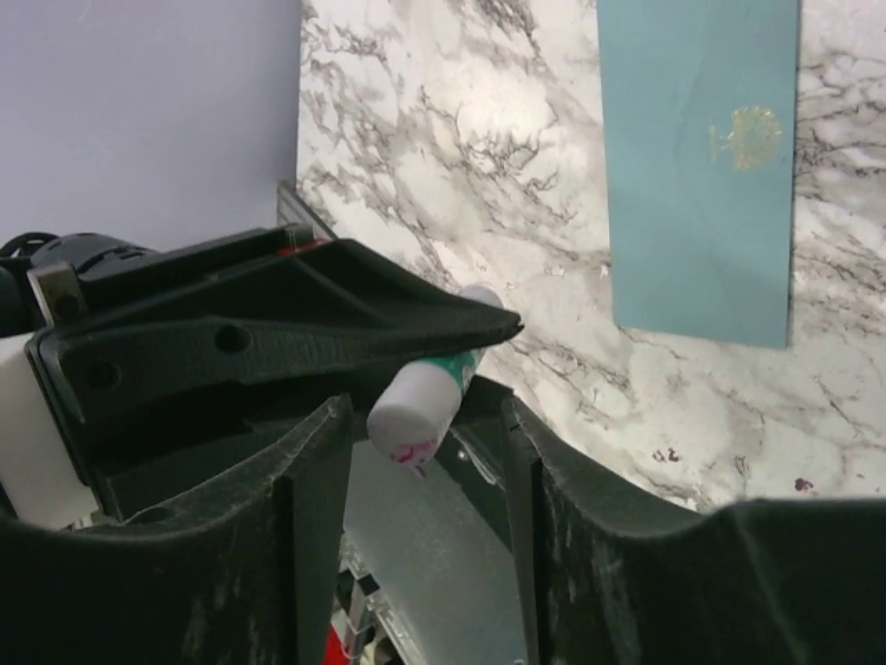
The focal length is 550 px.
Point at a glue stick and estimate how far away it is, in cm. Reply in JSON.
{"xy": [410, 419], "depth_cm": 13.8}
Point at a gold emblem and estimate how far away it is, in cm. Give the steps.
Location: (752, 142)
Opposite edges: (743, 108), (749, 169)
Apparent size = √((749 − 743)² + (169 − 108)²) = 61 px
Physical size ≈ 3.1 cm
Distance = focal length × physical size ÷ apparent size = 550 × 3.1 ÷ 61 = 28.0 cm
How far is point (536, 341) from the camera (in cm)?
44.5
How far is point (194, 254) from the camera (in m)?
0.171
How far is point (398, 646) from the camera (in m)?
0.875
